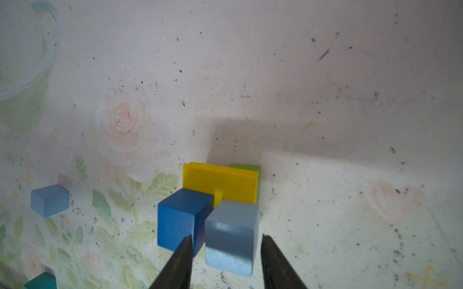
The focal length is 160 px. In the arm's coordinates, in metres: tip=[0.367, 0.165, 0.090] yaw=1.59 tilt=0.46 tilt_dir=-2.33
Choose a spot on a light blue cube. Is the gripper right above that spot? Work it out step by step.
Light blue cube: at (231, 232)
Spot straight below the gripper: (225, 245)
Gap right in the image ~ 0.003 m
Gap up in the image ~ 0.009 m
Image right, in the arm's axes = (cos(yaw), sin(yaw)) = (cos(1.59), sin(1.59)) = (-0.019, 1.000)
Image up, in the arm's axes = (-sin(yaw), cos(yaw)) = (-1.000, -0.019)
Move = gap right * image right + gap up * image up = 0.003 * (-0.019, 1.000) + 0.009 * (-1.000, -0.019) = (-0.009, 0.003) m
Goal = tip + move = (0.367, 0.165) + (-0.009, 0.003) = (0.358, 0.168) m
Distance to move = sqrt((-0.009)**2 + 0.003**2) = 0.009 m
Lined up (within 0.02 m)? 0.009 < 0.02, so yes
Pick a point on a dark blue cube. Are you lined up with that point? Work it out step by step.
Dark blue cube: at (179, 217)
Spot straight below the gripper: (225, 245)
Gap right in the image ~ -0.032 m
Gap up in the image ~ 0.011 m
Image right, in the arm's axes = (cos(yaw), sin(yaw)) = (cos(1.59), sin(1.59)) = (-0.019, 1.000)
Image up, in the arm's axes = (-sin(yaw), cos(yaw)) = (-1.000, -0.019)
Move = gap right * image right + gap up * image up = -0.032 * (-0.019, 1.000) + 0.011 * (-1.000, -0.019) = (-0.010, -0.032) m
Goal = tip + move = (0.367, 0.165) + (-0.010, -0.032) = (0.357, 0.133) m
Distance to move = sqrt((-0.010)**2 + (-0.032)**2) = 0.034 m
Lined up (within 0.02 m)? 0.034 >= 0.02, so no
